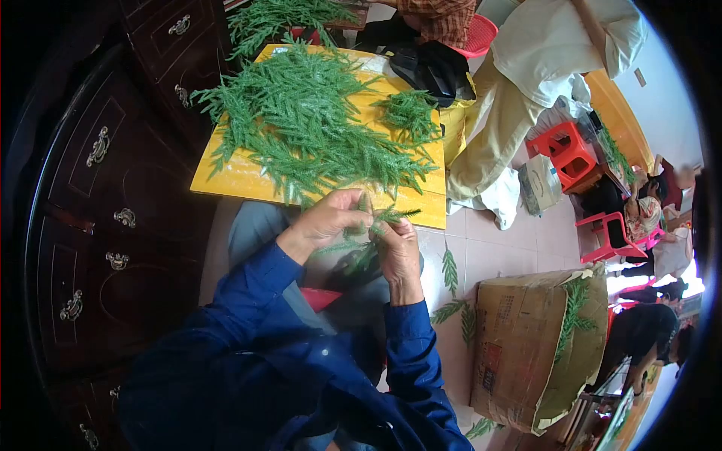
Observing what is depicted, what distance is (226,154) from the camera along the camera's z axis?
457mm

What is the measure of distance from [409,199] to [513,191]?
978mm

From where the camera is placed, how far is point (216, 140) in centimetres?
47.0

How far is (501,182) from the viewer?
104.4 centimetres

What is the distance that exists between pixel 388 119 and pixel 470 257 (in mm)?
837

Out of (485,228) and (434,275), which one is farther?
(485,228)

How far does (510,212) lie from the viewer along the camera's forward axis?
3.591 feet

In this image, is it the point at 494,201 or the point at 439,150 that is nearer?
the point at 439,150

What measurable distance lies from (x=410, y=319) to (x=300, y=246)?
0.703 feet

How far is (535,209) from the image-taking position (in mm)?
1146

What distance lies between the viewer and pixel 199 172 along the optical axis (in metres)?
0.443

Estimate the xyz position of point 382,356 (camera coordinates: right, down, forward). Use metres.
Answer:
(0.057, 0.282, 0.451)

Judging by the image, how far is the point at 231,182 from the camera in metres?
0.447

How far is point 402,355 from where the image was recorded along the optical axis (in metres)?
0.352

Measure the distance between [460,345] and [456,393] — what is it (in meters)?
0.295

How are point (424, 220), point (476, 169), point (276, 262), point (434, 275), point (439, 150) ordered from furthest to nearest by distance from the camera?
1. point (434, 275)
2. point (476, 169)
3. point (439, 150)
4. point (424, 220)
5. point (276, 262)

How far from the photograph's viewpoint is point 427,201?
510 millimetres

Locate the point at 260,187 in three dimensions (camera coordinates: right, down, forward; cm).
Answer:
(-20.2, -8.5, 45.5)

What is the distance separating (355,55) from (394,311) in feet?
2.498

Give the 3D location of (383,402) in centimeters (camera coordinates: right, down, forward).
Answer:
(3.8, 24.2, 25.2)

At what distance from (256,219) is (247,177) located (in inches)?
3.88

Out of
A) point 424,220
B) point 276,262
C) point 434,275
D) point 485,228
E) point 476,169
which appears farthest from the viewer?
point 485,228

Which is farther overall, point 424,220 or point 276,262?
point 424,220
